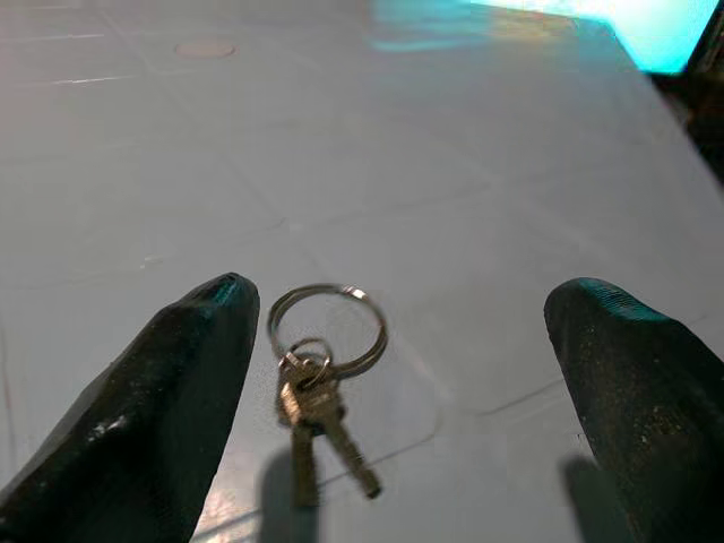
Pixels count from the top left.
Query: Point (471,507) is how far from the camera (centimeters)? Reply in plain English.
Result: 11.3 cm.
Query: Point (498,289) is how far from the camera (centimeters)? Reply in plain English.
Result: 17.3 cm.
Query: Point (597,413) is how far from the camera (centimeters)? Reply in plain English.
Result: 8.2 cm.
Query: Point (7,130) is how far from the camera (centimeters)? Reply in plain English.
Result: 25.0 cm.
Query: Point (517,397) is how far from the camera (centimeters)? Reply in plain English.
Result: 13.7 cm.
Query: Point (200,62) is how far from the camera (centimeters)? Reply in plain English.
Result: 34.9 cm.
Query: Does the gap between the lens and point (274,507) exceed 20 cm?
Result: no
